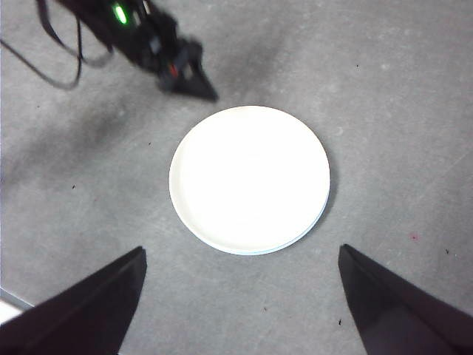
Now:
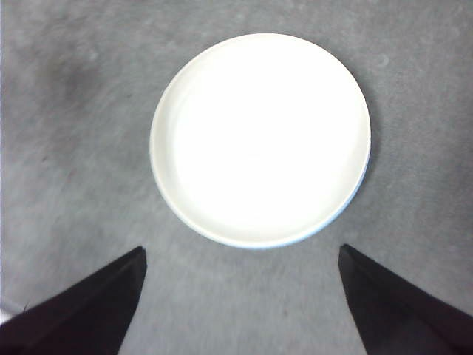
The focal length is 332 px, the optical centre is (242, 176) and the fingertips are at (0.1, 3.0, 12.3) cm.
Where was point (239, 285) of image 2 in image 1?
[229, 288]
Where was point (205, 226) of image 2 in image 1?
[207, 240]
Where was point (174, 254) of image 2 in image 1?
[178, 264]
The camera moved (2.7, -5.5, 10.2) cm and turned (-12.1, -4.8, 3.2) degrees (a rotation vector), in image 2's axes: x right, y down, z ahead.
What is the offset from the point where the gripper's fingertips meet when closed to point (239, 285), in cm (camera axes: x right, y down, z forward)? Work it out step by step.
Match in image 1: (229, 288)
Lens distortion: small
With the camera's turn undone = (229, 288) rotated by (12.1, 4.8, -3.2) degrees = (261, 214)
Shift in y = 214 − 285 = -71 px
Pixels from centre = 214 − 176 = 38 px
Depth = (focal length × move down − pixels from centre × move ahead) / shift = (332 × (-5.5) − 38 × 10.2) / (-71) = (-1826 − 387.6) / (-71) = -2213.6 / (-71) = 31.2 cm
Right of the camera = (x − centre x) × depth / focal length = (239 − 242) × 31.2 / 332 = -0.3 cm
Down from the camera = (y − centre y) × depth / focal length = (285 − 176) × 31.2 / 332 = 10.2 cm
Offset = (right, down, depth) − fingertips = (-0.3, 10.2, 31.2) − (0.1, 3.0, 12.3) = (-0.4, 7.2, 18.9) cm
If I closed now, would that point be between the fingertips? no
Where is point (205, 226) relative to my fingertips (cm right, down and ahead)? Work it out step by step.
Match in image 1: (207, 240)
Lens distortion: small
With the camera's turn undone = (207, 240) rotated by (12.1, 4.8, -3.2) degrees = (237, 170)
Shift in y = 170 − 226 = -56 px
Pixels from centre = 170 − 176 = -6 px
Depth = (focal length × move down − pixels from centre × move ahead) / shift = (332 × (-5.5) − (-6) × 10.2) / (-56) = (-1826 − (-61.2)) / (-56) = -1764.8 / (-56) = 31.5 cm
Right of the camera = (x − centre x) × depth / focal length = (205 − 242) × 31.5 / 332 = -3.5 cm
Down from the camera = (y − centre y) × depth / focal length = (226 − 176) × 31.5 / 332 = 4.7 cm
Offset = (right, down, depth) − fingertips = (-3.5, 4.7, 31.5) − (0.1, 3.0, 12.3) = (-3.6, 1.7, 19.2) cm
If I closed now, would that point be between the fingertips? no
